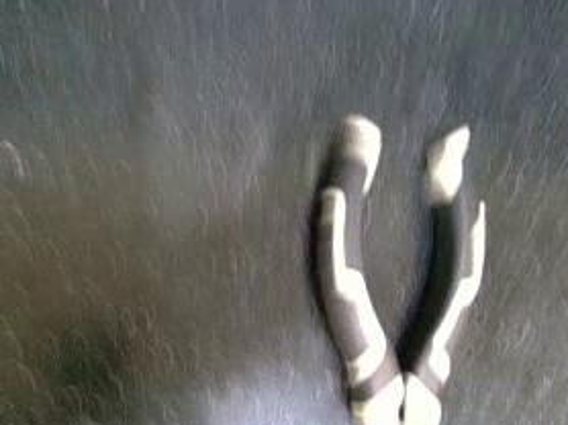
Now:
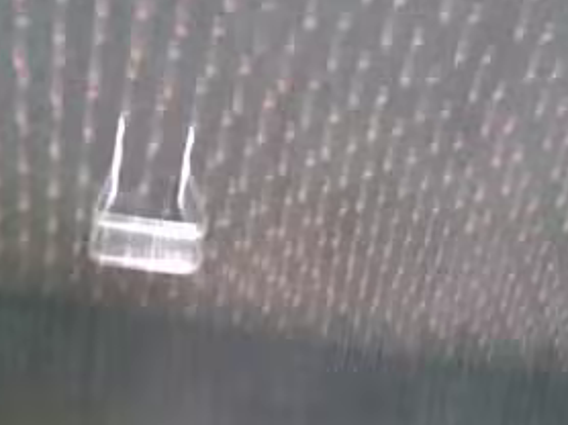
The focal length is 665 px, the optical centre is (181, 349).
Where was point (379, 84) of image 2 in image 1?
out of view
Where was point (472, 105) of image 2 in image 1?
out of view
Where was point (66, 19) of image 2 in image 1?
out of view
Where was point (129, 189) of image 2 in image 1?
out of view
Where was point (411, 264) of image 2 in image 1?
out of view
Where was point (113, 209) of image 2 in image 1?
out of view
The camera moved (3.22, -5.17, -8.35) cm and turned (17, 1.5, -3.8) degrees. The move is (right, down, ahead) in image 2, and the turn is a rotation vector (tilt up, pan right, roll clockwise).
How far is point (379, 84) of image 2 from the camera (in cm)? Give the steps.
In image 1: out of view, so can't triangulate
Depth by eye ≈ 23.1 cm
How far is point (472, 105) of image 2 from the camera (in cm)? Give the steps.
In image 1: out of view, so can't triangulate
Depth by eye ≈ 23.5 cm
